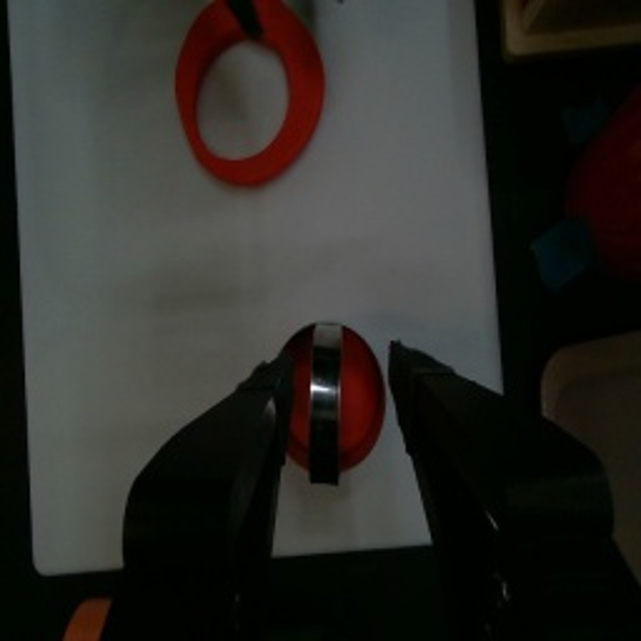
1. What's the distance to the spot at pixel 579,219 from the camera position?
199 mm
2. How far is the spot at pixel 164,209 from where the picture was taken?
217 mm
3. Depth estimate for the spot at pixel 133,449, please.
217 mm
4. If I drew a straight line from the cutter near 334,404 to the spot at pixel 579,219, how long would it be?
152 mm
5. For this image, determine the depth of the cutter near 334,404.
147 mm
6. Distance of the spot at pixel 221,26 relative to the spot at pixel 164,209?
80 mm
